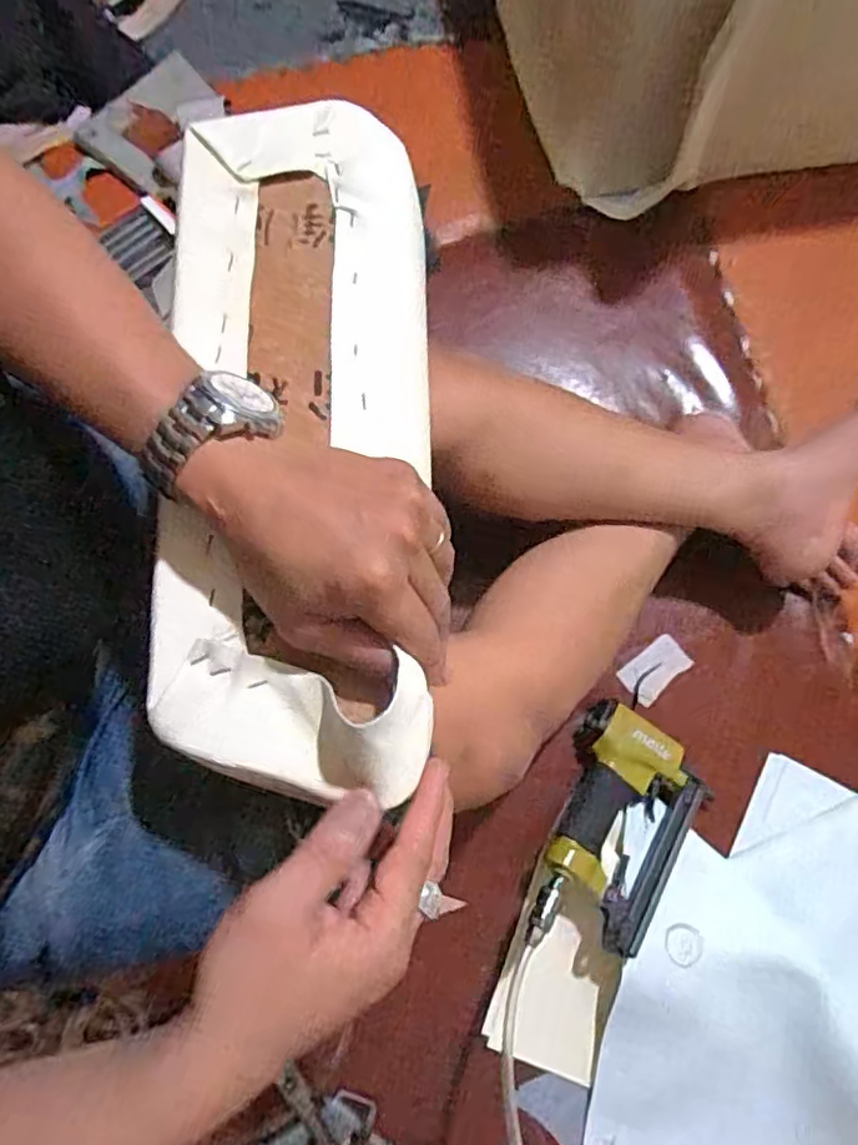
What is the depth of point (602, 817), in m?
0.628
